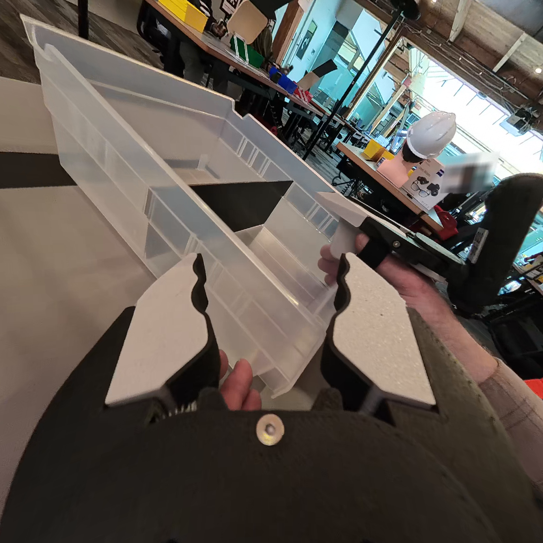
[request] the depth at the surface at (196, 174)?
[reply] 33.0 cm.
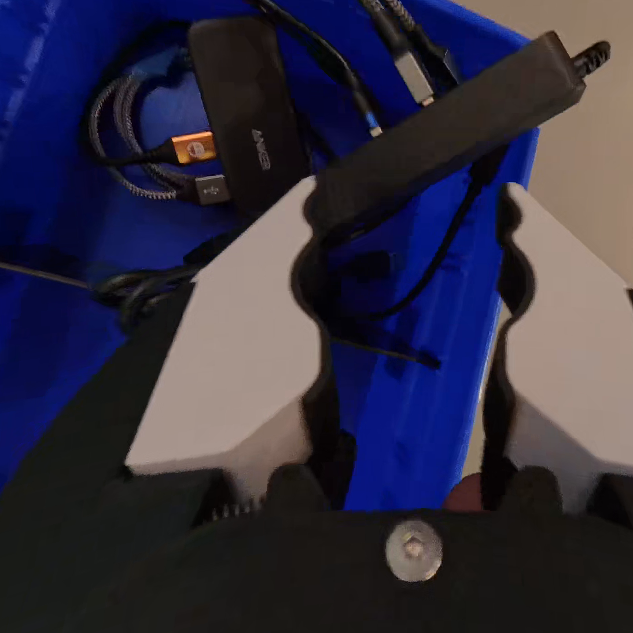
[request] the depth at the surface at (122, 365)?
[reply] 8.5 cm.
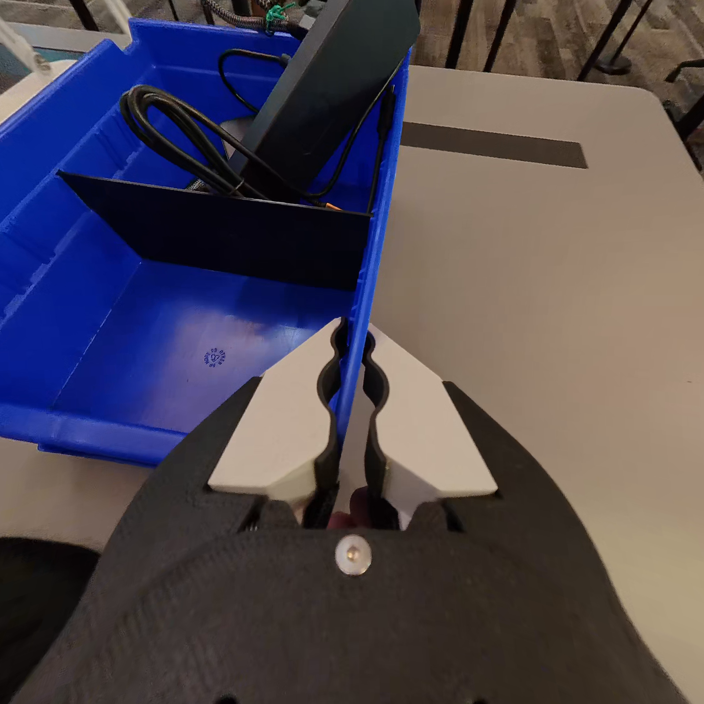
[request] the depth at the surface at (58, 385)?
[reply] 19.5 cm.
